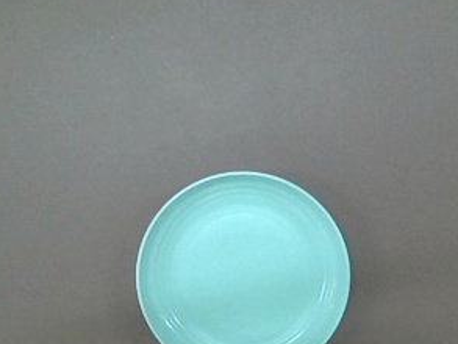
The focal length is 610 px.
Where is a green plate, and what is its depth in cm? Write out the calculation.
Pixel: (244, 268)
Edge pixels: (136, 276), (349, 276)
Apparent span = 349 - 136 = 213 px
Physical span ≈ 19.7 cm
Distance from the camera = focal length · physical span / apparent span = 610 · 19.7 / 213 = 56.4 cm
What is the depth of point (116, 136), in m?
0.565
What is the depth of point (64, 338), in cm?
59.3
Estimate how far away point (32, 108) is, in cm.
56.0
